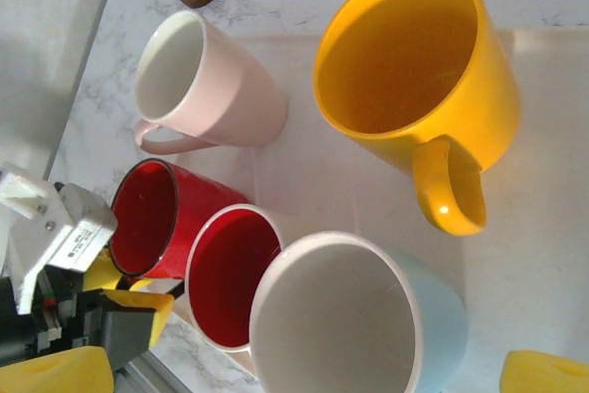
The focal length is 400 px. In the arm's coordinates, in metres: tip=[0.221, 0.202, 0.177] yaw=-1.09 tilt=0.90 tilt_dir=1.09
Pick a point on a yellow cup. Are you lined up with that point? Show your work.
Yellow cup: at (414, 81)
Spot straight below the gripper: (470, 344)
Error right in the image ~ -0.015 m
Error up in the image ~ 0.160 m
Image right, in the arm's axes = (cos(yaw), sin(yaw)) = (cos(-1.09), sin(-1.09)) = (0.462, -0.887)
Image up, in the arm's axes = (-sin(yaw), cos(yaw)) = (0.887, 0.462)
Move = error right * image right + error up * image up = -0.015 * (0.462, -0.887) + 0.160 * (0.887, 0.462) = (0.135, 0.087) m
Goal = tip + move = (0.221, 0.202) + (0.135, 0.087) = (0.356, 0.289) m
Length of the move = sqrt(0.135**2 + 0.087**2) = 0.161 m
Lined up (within 0.02 m)? 0.161 >= 0.02, so no
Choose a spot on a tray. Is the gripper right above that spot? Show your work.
Tray: at (539, 280)
Spot straight below the gripper: (470, 344)
Error right in the image ~ 0.036 m
Error up in the image ~ 0.032 m
Image right, in the arm's axes = (cos(yaw), sin(yaw)) = (cos(-1.09), sin(-1.09)) = (0.462, -0.887)
Image up, in the arm's axes = (-sin(yaw), cos(yaw)) = (0.887, 0.462)
Move = error right * image right + error up * image up = 0.036 * (0.462, -0.887) + 0.032 * (0.887, 0.462) = (0.045, -0.017) m
Goal = tip + move = (0.221, 0.202) + (0.045, -0.017) = (0.266, 0.185) m
Length of the move = sqrt(0.045**2 + (-0.017)**2) = 0.048 m
Lined up (within 0.02 m)? 0.048 >= 0.02, so no
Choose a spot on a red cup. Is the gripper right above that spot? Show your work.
Red cup: at (164, 202)
Spot straight below the gripper: (470, 344)
Error right in the image ~ -0.204 m
Error up in the image ~ 0.103 m
Image right, in the arm's axes = (cos(yaw), sin(yaw)) = (cos(-1.09), sin(-1.09)) = (0.462, -0.887)
Image up, in the arm's axes = (-sin(yaw), cos(yaw)) = (0.887, 0.462)
Move = error right * image right + error up * image up = -0.204 * (0.462, -0.887) + 0.103 * (0.887, 0.462) = (-0.003, 0.229) m
Goal = tip + move = (0.221, 0.202) + (-0.003, 0.229) = (0.218, 0.431) m
Length of the move = sqrt((-0.003)**2 + 0.229**2) = 0.229 m
Lined up (within 0.02 m)? 0.229 >= 0.02, so no
